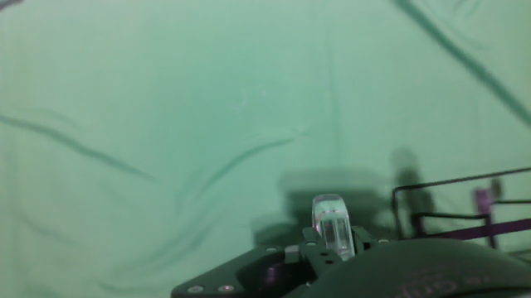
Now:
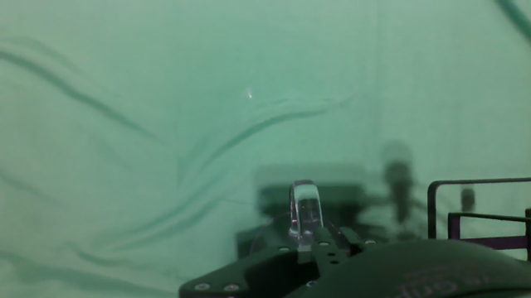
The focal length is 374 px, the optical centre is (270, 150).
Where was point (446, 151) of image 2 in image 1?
[401, 161]
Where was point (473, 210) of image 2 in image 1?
[431, 209]
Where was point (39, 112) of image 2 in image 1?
[55, 169]
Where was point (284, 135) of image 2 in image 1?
[261, 163]
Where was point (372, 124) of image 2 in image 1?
[334, 145]
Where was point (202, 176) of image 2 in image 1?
[196, 206]
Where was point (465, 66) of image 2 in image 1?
[407, 87]
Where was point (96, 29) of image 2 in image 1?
[94, 94]
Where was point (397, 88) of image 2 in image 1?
[352, 113]
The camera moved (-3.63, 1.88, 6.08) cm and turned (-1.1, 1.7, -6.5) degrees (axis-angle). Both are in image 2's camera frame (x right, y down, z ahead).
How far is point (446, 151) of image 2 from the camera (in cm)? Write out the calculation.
Match in image 1: (401, 161)
Lens distortion: small
With the camera's turn undone = (401, 161) rotated by (1.1, -1.7, 6.5) degrees = (387, 168)
Parallax in x = 387 − 446 = -59 px
Pixels from centre = 387 − 270 = 117 px
Depth = (focal length × move right − pixels from centre × move ahead) ÷ parallax = (374 × (-3.63) − 117 × 6.08) ÷ (-59) = (-1357.62 − 711.36) ÷ (-59) = -2068.98 ÷ (-59) = 35.1 cm
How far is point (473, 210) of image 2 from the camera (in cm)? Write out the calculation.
Match in image 1: (431, 209)
Lens distortion: small
With the camera's turn undone = (431, 209) rotated by (1.1, -1.7, 6.5) degrees = (410, 218)
Parallax in x = 410 − 473 = -63 px
Pixels from centre = 410 − 270 = 140 px
Depth = (focal length × move right − pixels from centre × move ahead) ÷ parallax = (374 × (-3.63) − 140 × 6.08) ÷ (-63) = (-1357.62 − 851.2) ÷ (-63) = -2208.82 ÷ (-63) = 35.1 cm
